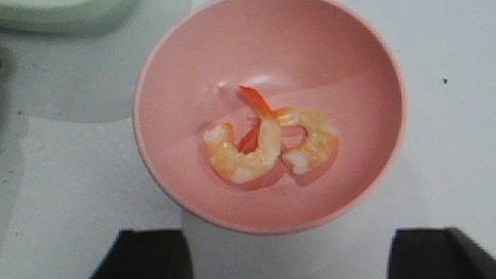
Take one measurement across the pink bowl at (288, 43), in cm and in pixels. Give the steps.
Physical size ≈ 13.1 cm
Edge pixels: (162, 39), (376, 182)
Size in the image = √((376 - 162)² + (182 - 39)²) = 257 px
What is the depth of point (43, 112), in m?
0.353
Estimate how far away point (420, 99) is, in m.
0.350
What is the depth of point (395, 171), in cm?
33.0
